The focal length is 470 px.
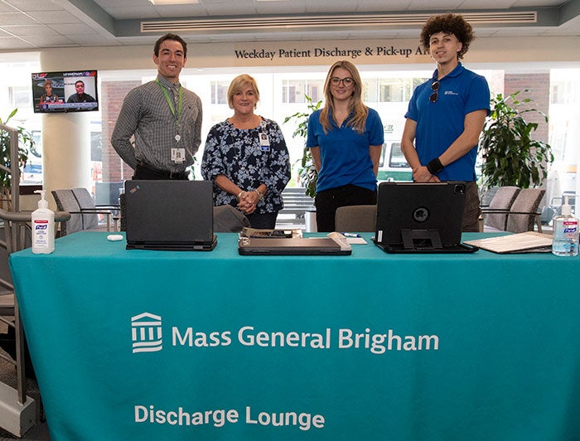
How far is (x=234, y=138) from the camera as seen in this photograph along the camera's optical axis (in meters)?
2.71

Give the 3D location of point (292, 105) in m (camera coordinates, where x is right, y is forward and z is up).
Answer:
(0.04, 9.62, 2.33)

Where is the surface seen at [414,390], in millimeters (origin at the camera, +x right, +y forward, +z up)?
(408, 1548, -554)

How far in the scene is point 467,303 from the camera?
153 centimetres

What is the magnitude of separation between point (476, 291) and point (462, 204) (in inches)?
12.3

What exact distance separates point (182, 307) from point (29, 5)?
5.12 m

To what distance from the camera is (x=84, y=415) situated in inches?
61.2

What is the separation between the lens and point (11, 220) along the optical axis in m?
1.83

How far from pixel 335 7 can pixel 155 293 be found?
210 inches

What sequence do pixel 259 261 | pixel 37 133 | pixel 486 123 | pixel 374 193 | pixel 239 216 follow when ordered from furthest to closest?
1. pixel 37 133
2. pixel 486 123
3. pixel 374 193
4. pixel 239 216
5. pixel 259 261

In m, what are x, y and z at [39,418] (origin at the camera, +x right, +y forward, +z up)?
(-1.07, 2.03, -0.85)

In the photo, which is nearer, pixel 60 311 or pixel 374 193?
pixel 60 311

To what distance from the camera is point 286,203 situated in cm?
805

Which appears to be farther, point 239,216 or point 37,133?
point 37,133

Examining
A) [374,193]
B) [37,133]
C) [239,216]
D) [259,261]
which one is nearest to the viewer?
[259,261]

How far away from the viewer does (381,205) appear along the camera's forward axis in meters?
1.64

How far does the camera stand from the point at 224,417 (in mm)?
1560

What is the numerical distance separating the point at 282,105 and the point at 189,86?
1.95m

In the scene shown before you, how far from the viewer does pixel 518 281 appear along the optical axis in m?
1.52

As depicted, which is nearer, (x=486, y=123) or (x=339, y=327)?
(x=339, y=327)

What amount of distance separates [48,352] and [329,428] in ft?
3.15

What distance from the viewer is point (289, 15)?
20.0 feet

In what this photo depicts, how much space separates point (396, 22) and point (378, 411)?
547cm
